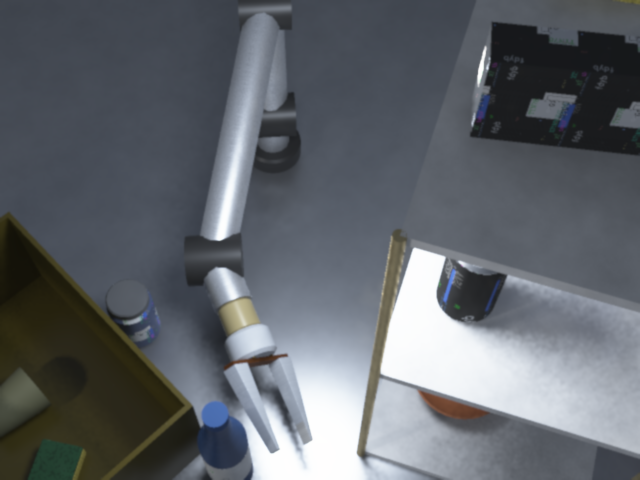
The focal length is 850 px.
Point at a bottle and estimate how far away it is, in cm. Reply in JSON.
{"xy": [224, 444], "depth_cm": 99.0}
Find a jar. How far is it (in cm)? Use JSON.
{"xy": [133, 311], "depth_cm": 114.7}
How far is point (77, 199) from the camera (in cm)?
136.0
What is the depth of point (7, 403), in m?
1.12
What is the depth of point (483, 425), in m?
1.17
